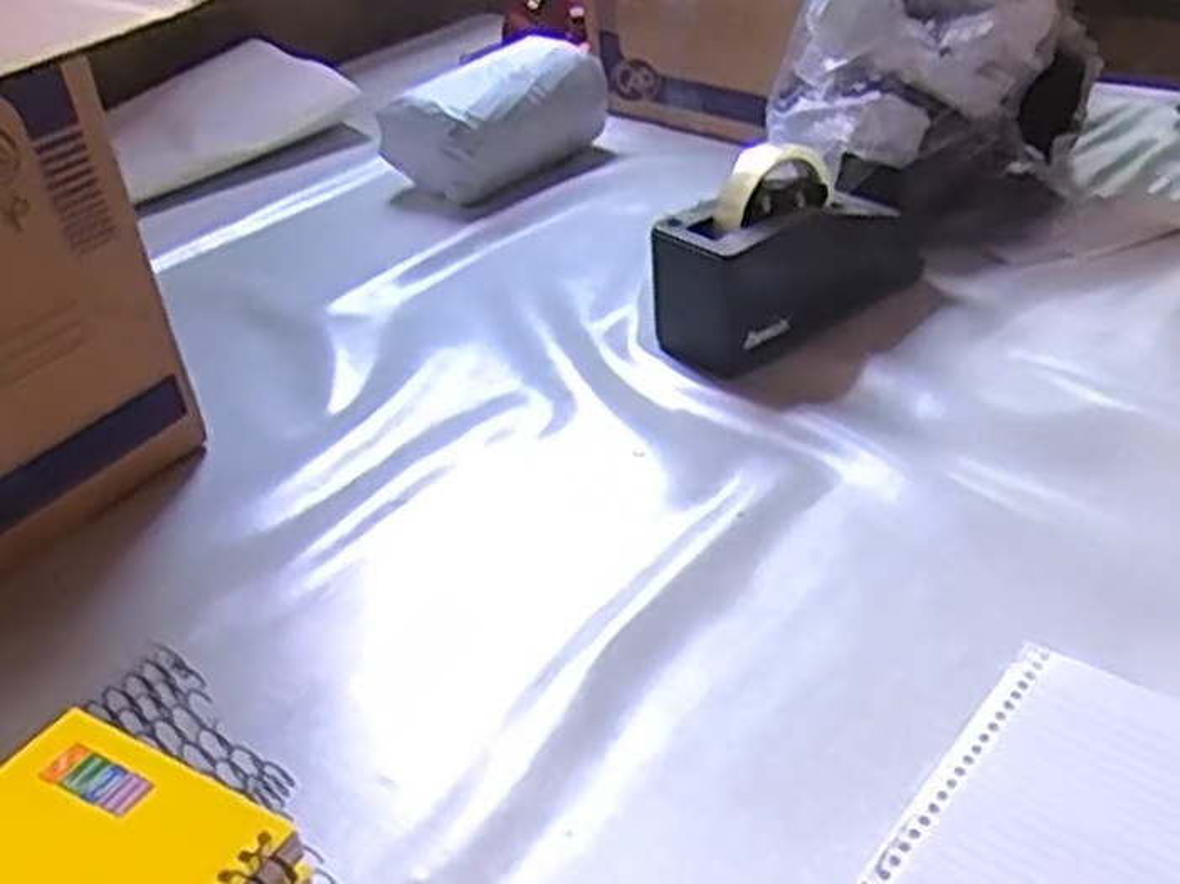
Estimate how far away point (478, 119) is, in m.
1.06
